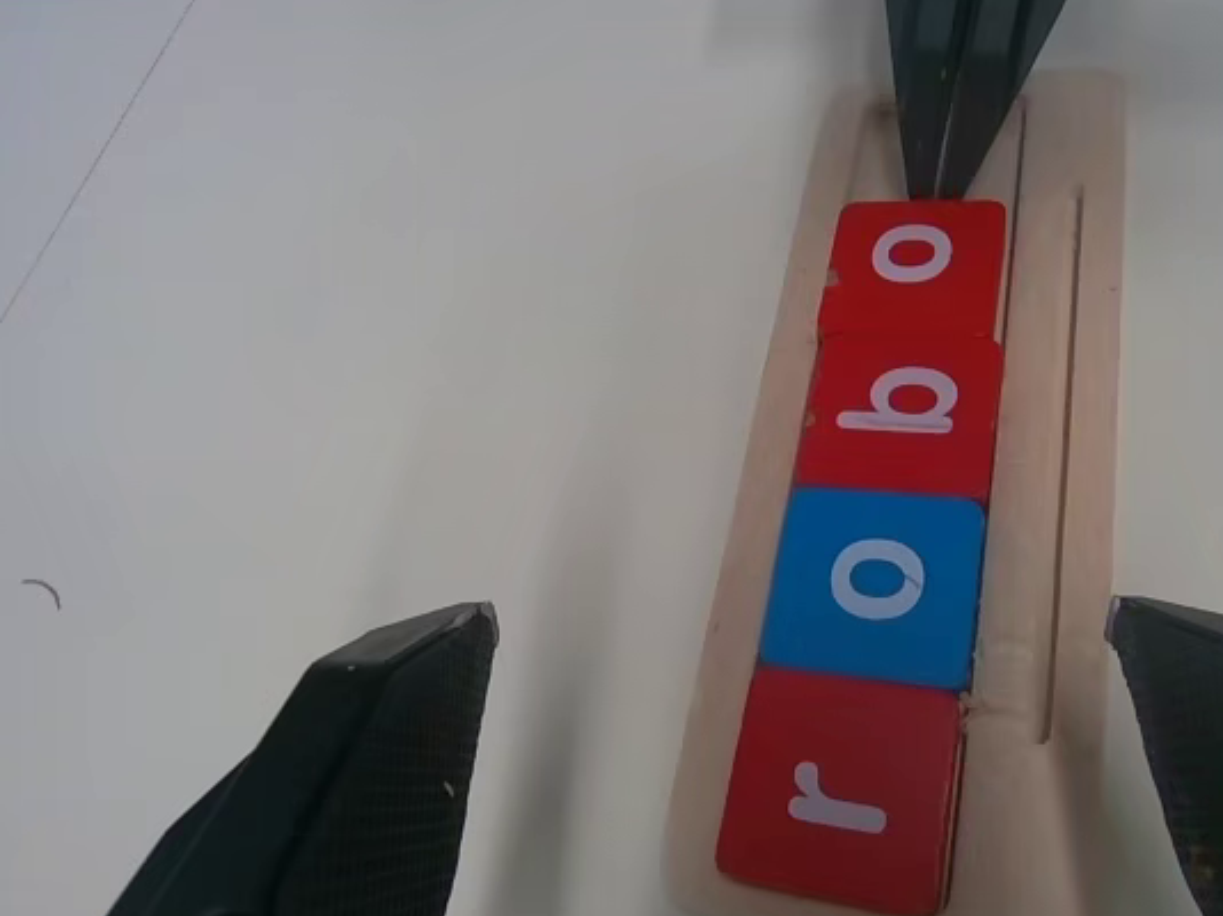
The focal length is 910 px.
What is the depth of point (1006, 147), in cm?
16.6
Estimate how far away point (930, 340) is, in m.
0.138
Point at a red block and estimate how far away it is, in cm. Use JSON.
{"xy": [841, 788], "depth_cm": 11.1}
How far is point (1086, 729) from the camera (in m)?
0.122
